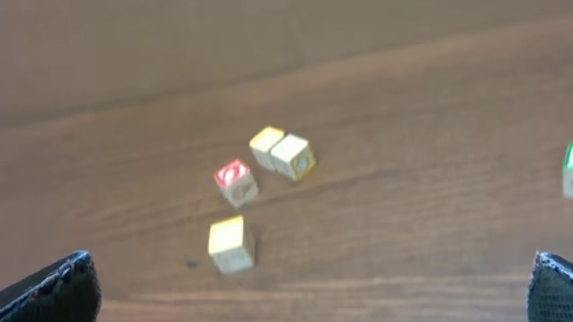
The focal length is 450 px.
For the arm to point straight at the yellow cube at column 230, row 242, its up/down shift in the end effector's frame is 17.8 cm down.
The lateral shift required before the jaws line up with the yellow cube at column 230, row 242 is 6.8 cm left.
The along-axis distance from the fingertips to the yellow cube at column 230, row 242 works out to 21.7 cm.
